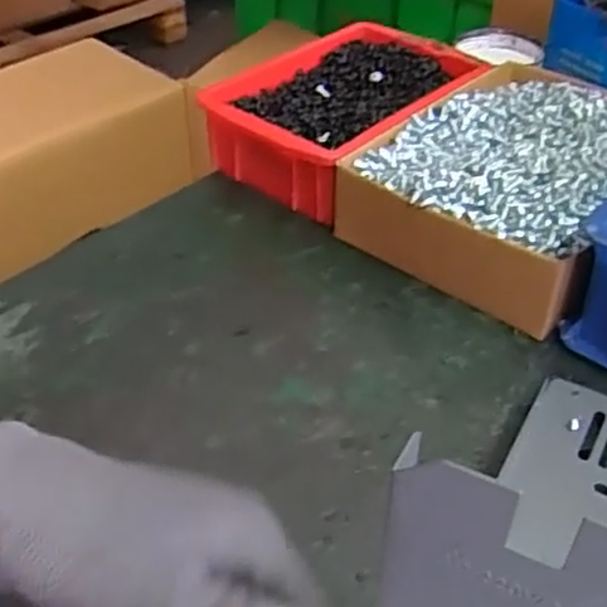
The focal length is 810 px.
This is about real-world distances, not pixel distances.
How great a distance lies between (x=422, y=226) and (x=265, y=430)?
15.9 cm

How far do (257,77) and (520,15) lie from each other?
358 millimetres

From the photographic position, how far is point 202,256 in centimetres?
52.2

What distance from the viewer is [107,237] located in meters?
0.538

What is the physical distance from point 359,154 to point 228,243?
0.103 metres

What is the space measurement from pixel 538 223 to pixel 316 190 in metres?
0.148

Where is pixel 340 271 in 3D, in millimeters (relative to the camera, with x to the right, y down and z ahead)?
(24, -20, 512)

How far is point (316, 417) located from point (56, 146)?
0.581m

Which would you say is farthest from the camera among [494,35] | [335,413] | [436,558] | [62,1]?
[62,1]

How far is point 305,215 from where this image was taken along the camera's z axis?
21.75 inches

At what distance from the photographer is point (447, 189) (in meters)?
0.474

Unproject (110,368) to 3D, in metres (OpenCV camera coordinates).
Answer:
(-0.107, 0.036, 0.447)

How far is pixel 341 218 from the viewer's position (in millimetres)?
533

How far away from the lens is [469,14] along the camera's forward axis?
0.946 m

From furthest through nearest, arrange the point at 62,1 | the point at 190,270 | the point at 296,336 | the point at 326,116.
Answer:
the point at 62,1, the point at 326,116, the point at 190,270, the point at 296,336

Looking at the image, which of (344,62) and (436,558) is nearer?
(436,558)

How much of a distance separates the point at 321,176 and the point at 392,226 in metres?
0.057

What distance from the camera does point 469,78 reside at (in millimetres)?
594

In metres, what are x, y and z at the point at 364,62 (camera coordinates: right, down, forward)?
(0.048, -0.189, 0.636)

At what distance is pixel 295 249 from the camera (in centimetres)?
52.9

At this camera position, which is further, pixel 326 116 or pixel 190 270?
pixel 326 116

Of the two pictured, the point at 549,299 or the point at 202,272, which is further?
the point at 202,272

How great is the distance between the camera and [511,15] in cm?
82.6
